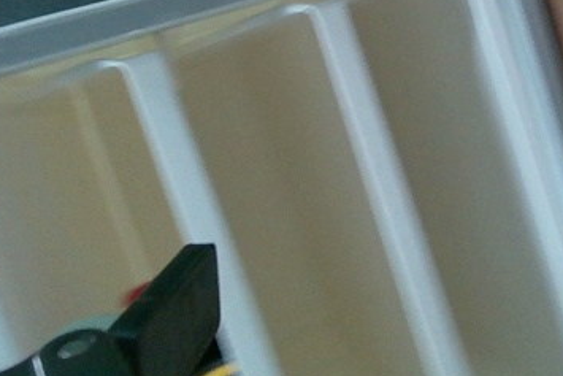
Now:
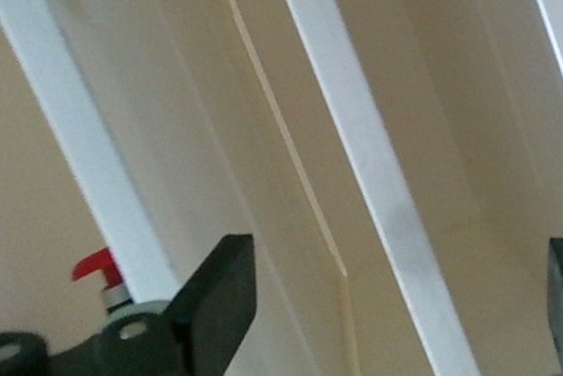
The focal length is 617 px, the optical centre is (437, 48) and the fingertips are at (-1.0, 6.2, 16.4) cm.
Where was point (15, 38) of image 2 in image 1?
[142, 98]
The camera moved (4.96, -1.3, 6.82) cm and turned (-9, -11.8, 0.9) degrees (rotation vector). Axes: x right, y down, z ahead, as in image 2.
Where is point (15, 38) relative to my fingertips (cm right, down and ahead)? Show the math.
Match in image 1: (142, 98)
Lens distortion: small
Corrected for the turn = (142, 98) rotated by (9, 11.8, -0.9) degrees = (286, 4)
Parallax in x = 286 − 15 = 271 px
Pixels from centre = 286 − 437 = -151 px
Depth = (focal length × move right − pixels from centre × move ahead) ÷ parallax = (617 × 4.96 − (-151) × 6.82) ÷ 271 = (3060.32 − (-1029.82)) ÷ 271 = 4090.14 ÷ 271 = 15.1 cm
Right of the camera ≈ -10.5 cm
Down from the camera ≈ -0.2 cm
Offset = (right, down, depth) − fingertips = (-10.5, -0.2, 15.1) − (-1.0, 6.2, 16.4) = (-9.5, -6.4, -1.3) cm
Between the fingers? no
